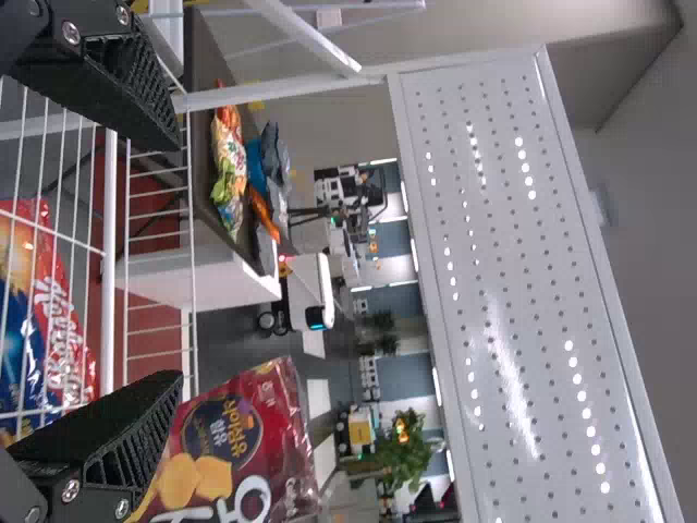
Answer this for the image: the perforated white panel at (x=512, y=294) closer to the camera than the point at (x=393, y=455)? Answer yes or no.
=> Yes
